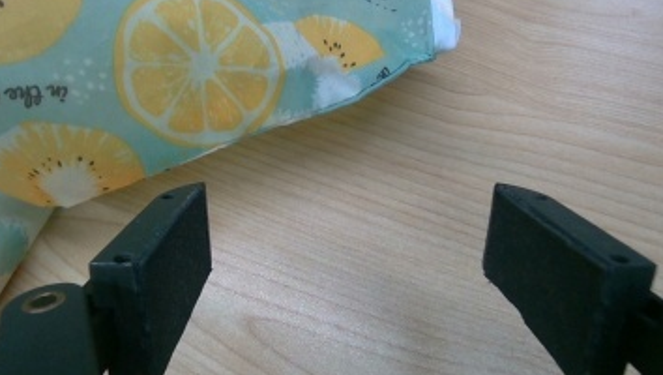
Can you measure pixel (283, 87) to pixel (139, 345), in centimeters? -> 10.2 cm
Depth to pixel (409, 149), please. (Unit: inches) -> 6.7 in
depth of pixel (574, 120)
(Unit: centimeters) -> 18.1 cm
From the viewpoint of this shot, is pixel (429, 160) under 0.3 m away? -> yes
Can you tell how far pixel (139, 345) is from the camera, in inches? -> 2.6 in
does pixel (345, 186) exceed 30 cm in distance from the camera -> no
